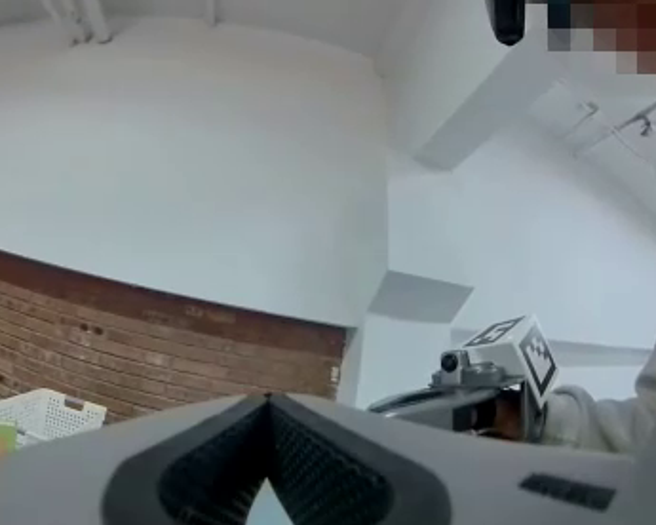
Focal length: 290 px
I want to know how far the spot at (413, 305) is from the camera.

115.9 cm

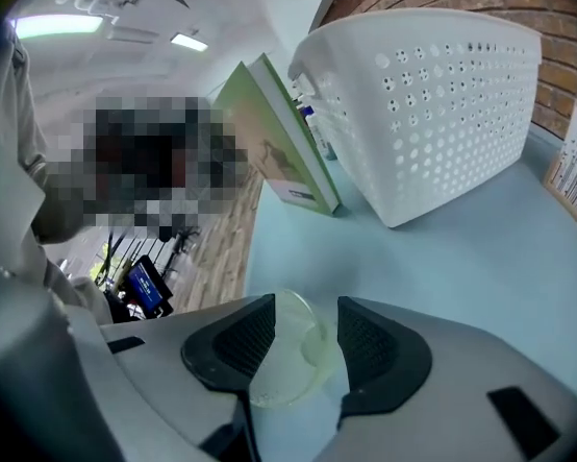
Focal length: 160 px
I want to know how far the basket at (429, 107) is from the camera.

6.9 cm

